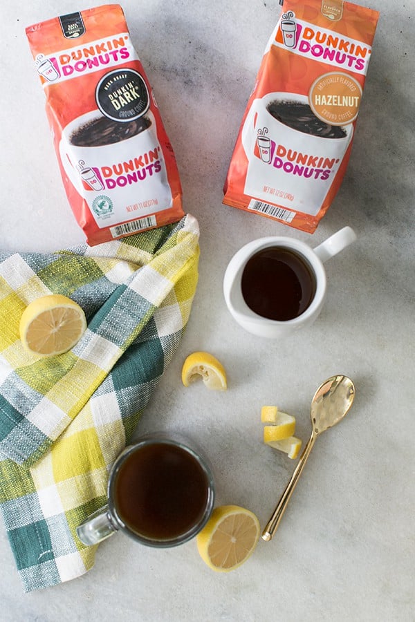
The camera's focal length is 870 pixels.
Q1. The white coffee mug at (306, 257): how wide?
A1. 0.088 meters

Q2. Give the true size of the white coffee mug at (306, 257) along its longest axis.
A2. 0.127 meters

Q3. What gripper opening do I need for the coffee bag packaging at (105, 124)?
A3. 0.094 meters

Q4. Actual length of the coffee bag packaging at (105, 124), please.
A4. 0.200 meters

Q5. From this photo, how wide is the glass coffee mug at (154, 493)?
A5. 0.099 meters

